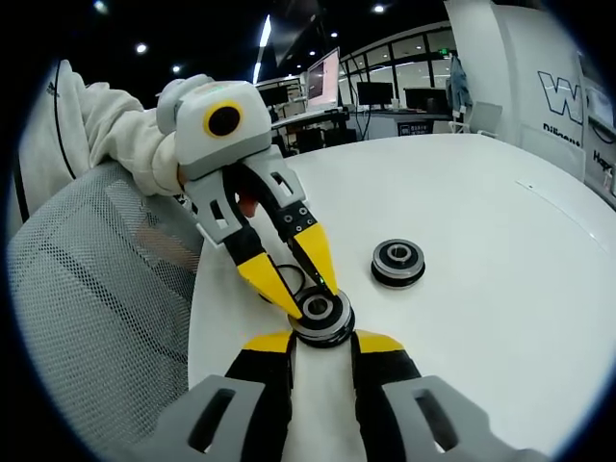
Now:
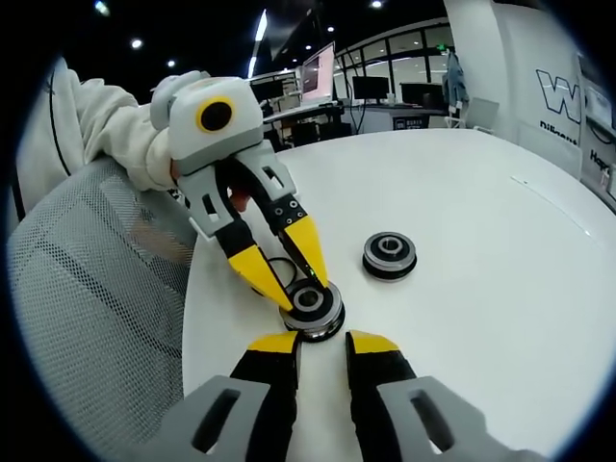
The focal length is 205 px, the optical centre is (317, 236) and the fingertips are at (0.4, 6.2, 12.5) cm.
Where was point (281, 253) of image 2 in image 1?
[290, 260]
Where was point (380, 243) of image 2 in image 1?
[389, 251]
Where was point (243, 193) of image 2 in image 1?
[252, 199]
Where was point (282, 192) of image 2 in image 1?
[291, 199]
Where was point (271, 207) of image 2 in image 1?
[281, 214]
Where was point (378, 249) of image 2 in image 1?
[387, 257]
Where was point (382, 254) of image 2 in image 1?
[391, 262]
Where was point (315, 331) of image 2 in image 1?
[325, 339]
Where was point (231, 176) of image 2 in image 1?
[239, 182]
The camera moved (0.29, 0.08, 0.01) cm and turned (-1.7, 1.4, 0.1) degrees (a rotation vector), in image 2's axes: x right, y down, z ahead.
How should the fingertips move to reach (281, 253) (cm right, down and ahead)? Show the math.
Same point in image 1: (290, 260)
Lens distortion: small
Corrected for the turn = (290, 260) rotated by (1.7, -1.4, -0.1) degrees = (285, 254)
Parallax in x = 285 - 281 = 4 px, too small to triangulate
Depth by eye: about 19.6 cm
Right of the camera = (x - centre x) * depth / focal length = (281 - 317) * 19.6 / 205 = -3.4 cm
Down from the camera = (y - centre y) * depth / focal length = (253 - 236) * 19.6 / 205 = 1.6 cm
Offset = (right, down, depth) - fingertips = (-3.4, 1.6, 19.6) - (0.4, 6.2, 12.5) = (-3.8, -4.6, 7.1) cm
Between the fingers? no
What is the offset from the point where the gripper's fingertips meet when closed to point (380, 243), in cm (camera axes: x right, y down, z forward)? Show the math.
Same point in image 1: (389, 251)
Lens distortion: small
Corrected for the turn = (389, 251) rotated by (1.7, -1.4, -0.1) degrees = (383, 245)
Parallax in x = 383 - 380 = 3 px, too small to triangulate
Depth by eye: about 15.3 cm
Right of the camera: about 4.9 cm
Down from the camera: about 0.6 cm
Offset = (right, down, depth) - fingertips = (4.9, 0.6, 15.3) - (0.4, 6.2, 12.5) = (4.5, -5.6, 2.8) cm
Between the fingers? no
